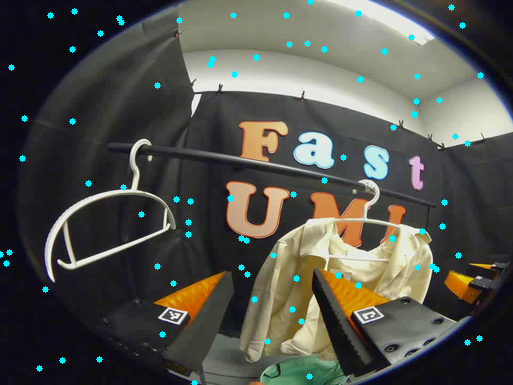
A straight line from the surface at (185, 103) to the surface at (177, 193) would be 65 centimetres long.
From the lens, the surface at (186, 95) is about 88 centimetres away.
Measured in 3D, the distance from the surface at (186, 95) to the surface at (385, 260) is 130 centimetres.
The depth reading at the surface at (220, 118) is 97 centimetres.
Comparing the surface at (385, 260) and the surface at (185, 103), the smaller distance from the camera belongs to the surface at (385, 260).
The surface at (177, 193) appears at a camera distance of 81 centimetres.
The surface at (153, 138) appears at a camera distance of 65 centimetres.
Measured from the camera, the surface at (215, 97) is 99 centimetres away.
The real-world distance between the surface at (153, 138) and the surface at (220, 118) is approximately 47 centimetres.
